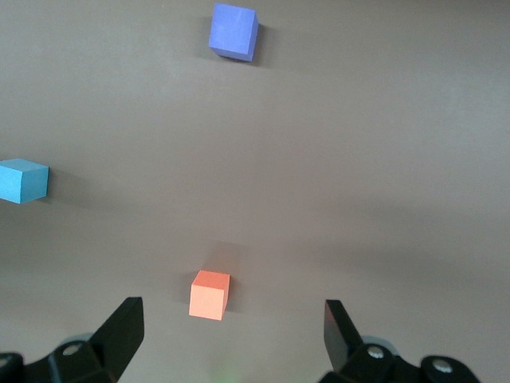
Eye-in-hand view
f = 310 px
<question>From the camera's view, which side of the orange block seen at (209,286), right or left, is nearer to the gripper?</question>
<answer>right</answer>
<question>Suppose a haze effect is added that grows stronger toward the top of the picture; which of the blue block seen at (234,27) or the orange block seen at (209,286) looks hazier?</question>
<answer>the blue block</answer>
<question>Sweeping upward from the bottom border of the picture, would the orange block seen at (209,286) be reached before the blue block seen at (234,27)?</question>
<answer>yes</answer>
